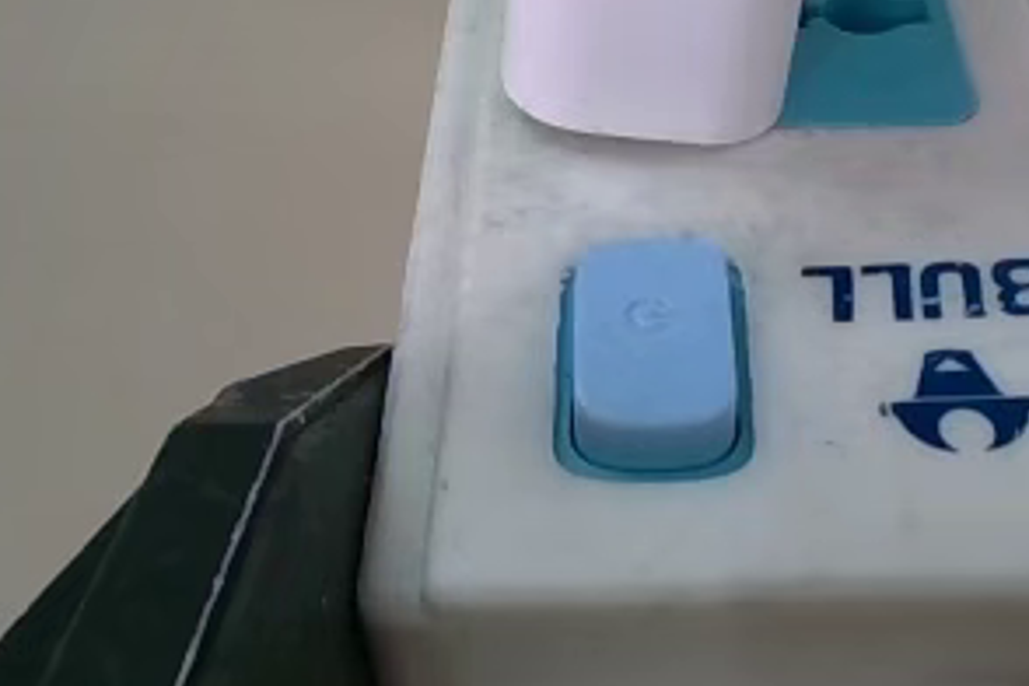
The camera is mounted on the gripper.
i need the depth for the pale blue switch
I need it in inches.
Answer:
approximately 3.6 inches
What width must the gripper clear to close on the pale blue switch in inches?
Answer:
approximately 0.4 inches
